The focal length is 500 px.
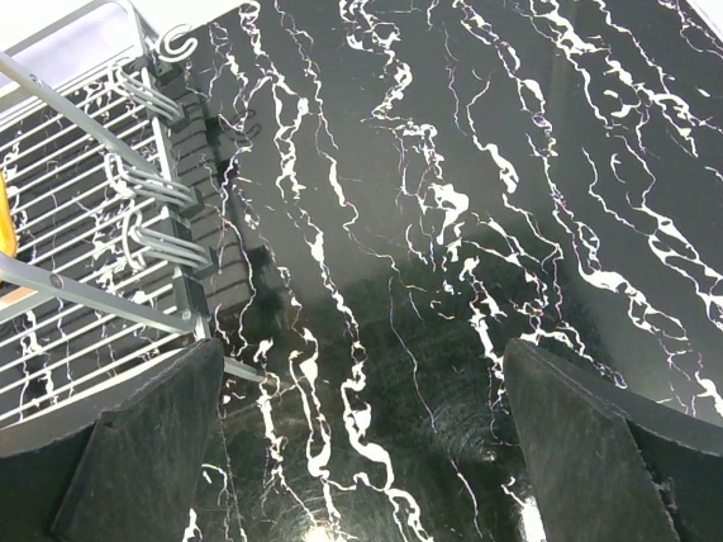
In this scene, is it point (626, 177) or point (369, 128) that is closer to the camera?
point (626, 177)

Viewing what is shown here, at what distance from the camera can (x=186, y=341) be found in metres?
0.46

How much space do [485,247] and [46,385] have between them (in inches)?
17.41

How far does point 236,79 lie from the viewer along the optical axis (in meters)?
0.56

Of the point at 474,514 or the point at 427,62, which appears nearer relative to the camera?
the point at 474,514

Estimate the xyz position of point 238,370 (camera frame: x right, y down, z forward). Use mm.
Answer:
(-101, 82, 408)

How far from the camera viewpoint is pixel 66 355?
49.1 centimetres

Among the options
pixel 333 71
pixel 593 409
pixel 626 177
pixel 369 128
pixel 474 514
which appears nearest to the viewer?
pixel 593 409

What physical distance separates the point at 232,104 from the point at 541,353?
50.1 centimetres

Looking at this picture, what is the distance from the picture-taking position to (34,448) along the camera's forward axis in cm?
7.0

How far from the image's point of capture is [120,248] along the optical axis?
0.52 meters

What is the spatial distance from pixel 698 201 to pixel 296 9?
45.3 cm

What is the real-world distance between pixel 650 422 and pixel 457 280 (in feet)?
1.07

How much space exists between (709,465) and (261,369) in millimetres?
396

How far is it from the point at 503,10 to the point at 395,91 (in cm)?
13.2

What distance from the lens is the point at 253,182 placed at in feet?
1.64

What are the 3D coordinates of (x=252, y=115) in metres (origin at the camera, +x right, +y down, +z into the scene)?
(-0.115, -0.164, 0.531)

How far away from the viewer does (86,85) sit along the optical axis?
0.61 metres

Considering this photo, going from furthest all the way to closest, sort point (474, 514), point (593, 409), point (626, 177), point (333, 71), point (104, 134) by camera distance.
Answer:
point (333, 71) → point (626, 177) → point (104, 134) → point (474, 514) → point (593, 409)

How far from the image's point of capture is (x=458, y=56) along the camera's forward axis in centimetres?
48.4

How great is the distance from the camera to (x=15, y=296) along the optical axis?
25.6 centimetres

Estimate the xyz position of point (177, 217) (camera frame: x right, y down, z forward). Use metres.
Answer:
(-0.151, -0.044, 0.410)
